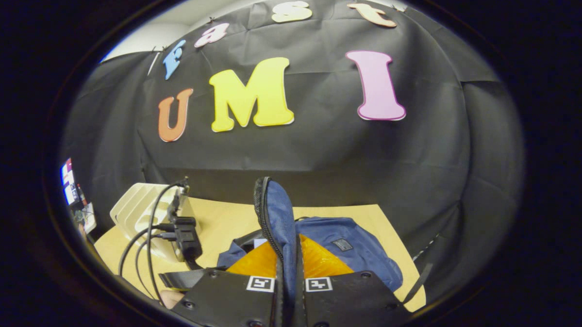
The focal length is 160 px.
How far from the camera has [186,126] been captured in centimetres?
62.5

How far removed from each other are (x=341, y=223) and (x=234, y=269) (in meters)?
0.375

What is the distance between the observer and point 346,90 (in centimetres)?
45.3

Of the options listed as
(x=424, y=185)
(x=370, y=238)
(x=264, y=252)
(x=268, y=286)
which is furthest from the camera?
(x=424, y=185)

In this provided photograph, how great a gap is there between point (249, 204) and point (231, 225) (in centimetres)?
16.6

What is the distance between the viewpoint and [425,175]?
43.0cm

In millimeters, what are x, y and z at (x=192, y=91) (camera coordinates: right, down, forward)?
(-464, -406, 590)

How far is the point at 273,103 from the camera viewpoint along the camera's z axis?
0.534 m

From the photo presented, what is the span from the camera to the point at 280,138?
1.818 ft

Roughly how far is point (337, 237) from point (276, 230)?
0.309 meters

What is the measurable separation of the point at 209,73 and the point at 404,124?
811 millimetres

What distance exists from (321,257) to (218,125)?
652 mm

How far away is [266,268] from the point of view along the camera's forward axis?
0.261 ft

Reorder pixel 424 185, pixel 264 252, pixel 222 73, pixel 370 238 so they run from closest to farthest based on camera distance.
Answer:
pixel 264 252 → pixel 370 238 → pixel 424 185 → pixel 222 73

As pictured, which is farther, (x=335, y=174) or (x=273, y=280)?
(x=335, y=174)

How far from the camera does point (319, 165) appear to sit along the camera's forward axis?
0.539 meters

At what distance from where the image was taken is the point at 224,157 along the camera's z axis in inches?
24.47

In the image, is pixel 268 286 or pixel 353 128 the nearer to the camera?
pixel 268 286

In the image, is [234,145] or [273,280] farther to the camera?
[234,145]

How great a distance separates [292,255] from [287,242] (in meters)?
0.014

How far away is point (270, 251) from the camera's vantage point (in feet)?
0.341

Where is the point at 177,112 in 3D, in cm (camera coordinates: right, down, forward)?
(-57.4, -31.5, 63.1)

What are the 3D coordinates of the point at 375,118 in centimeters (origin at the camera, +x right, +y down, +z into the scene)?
(26.7, -16.9, 44.3)
